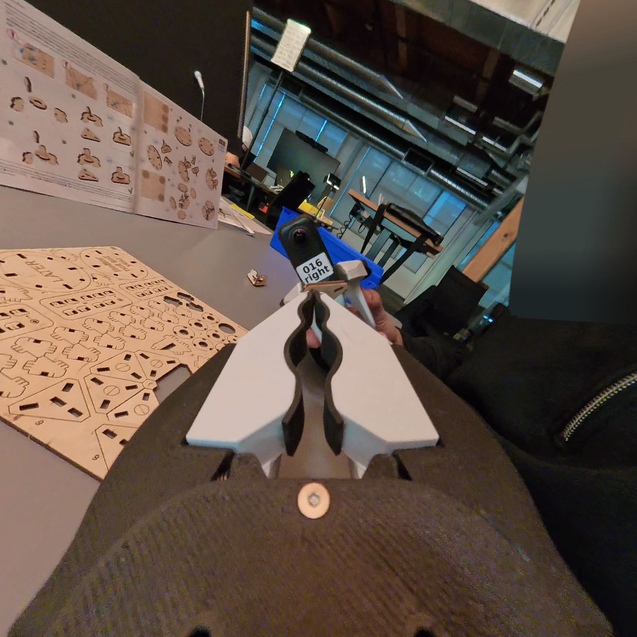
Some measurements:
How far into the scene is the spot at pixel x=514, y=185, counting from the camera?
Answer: About 368.6 centimetres
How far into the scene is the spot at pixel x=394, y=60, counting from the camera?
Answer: About 401.2 centimetres
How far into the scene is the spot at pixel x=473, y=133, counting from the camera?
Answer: About 382.5 centimetres
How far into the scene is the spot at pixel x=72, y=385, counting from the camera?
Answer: About 14.6 centimetres
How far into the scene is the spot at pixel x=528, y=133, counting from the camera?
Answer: About 339.4 centimetres
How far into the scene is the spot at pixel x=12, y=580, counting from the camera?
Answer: About 8.8 centimetres
